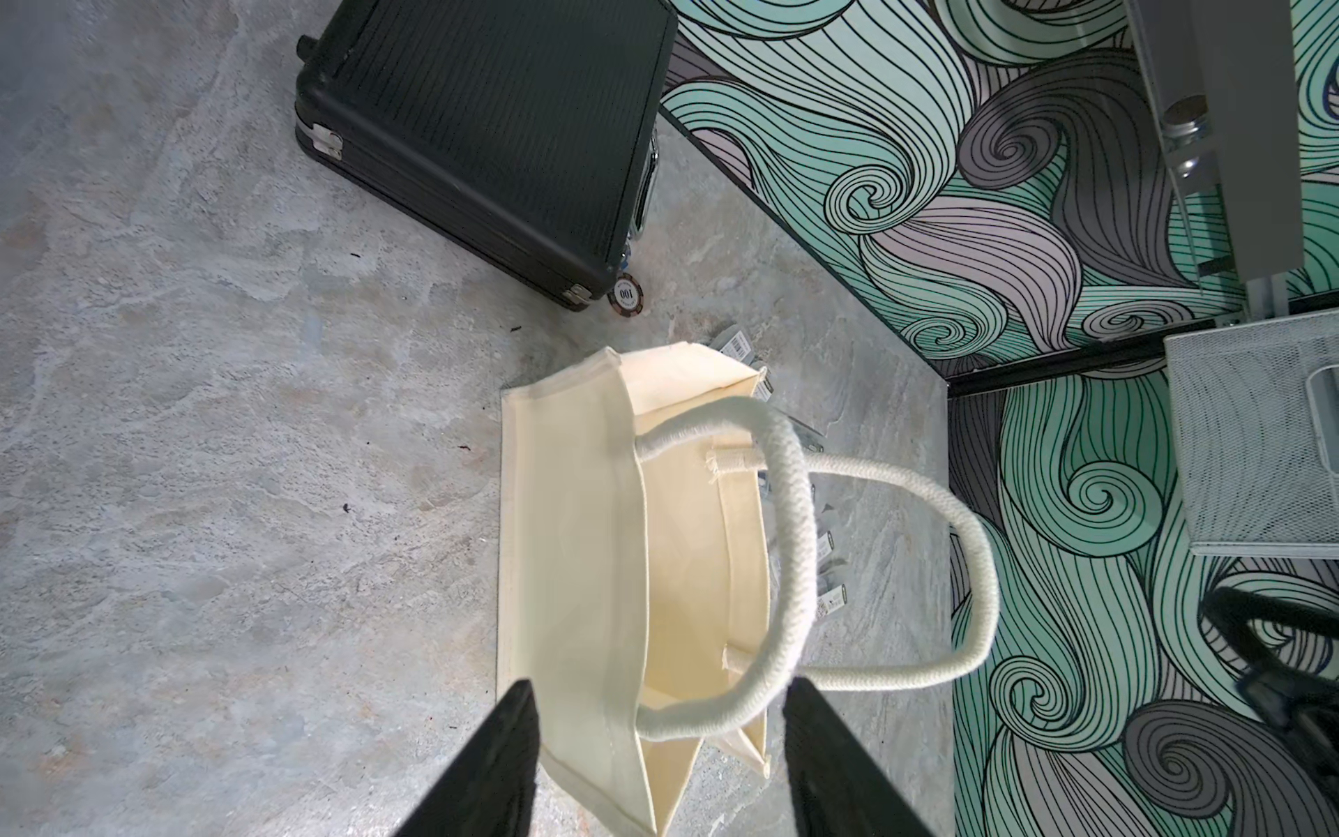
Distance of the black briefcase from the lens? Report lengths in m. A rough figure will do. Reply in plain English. I'd estimate 0.33 metres.
